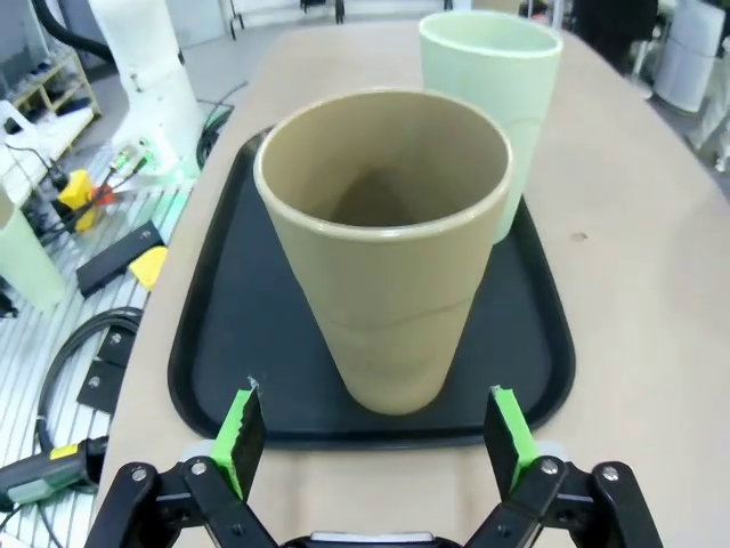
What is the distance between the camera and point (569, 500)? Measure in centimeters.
8.3 cm

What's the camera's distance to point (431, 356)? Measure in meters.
0.176 m

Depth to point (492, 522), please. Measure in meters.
0.073 m

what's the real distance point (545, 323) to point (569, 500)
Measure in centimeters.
19.5 cm

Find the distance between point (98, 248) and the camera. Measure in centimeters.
56.2 cm

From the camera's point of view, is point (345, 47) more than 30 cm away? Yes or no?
Yes

